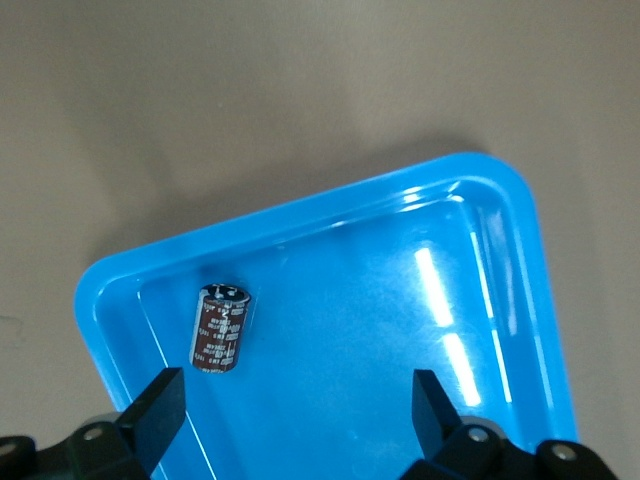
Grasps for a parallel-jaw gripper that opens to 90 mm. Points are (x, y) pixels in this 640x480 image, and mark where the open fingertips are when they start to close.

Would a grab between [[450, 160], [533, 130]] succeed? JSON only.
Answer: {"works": false, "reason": "finger_hits_object"}

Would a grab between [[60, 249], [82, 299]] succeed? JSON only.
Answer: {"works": false, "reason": "finger_hits_object"}

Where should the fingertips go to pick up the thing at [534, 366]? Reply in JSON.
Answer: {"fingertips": [[269, 185], [290, 251]]}

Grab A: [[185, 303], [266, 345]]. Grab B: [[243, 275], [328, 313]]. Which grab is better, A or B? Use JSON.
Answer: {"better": "A", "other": "slips"}

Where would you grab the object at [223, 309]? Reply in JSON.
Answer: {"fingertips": [[187, 311], [264, 331]]}

